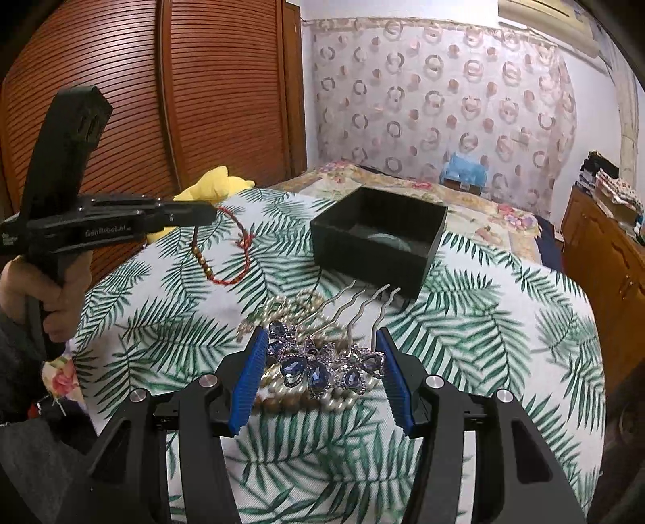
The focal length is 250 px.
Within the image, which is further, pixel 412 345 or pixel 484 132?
pixel 484 132

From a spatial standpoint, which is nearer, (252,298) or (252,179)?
(252,298)

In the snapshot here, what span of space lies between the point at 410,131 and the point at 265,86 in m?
1.266

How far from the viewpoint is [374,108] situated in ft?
5.759

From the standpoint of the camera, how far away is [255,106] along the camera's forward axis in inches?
40.39

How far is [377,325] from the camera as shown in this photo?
222 mm

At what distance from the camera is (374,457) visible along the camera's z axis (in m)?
0.131

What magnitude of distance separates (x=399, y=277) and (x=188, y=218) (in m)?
0.196

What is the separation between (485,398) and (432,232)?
275 mm

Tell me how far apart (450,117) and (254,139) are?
1.509m

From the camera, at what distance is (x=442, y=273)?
0.892ft

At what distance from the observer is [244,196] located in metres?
0.491

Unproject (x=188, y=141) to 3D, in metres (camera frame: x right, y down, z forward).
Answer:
(-0.546, -0.535, 0.812)

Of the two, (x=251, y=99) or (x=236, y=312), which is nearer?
(x=236, y=312)

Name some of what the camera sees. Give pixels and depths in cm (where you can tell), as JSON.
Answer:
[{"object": "bracelet", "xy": [226, 258]}, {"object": "blue jewelled hair comb", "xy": [319, 363], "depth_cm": 10.5}]

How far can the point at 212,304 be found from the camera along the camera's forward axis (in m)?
0.254

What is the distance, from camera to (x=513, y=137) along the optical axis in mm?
1260

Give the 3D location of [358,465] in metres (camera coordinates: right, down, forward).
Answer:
(0.025, 0.130, 0.128)
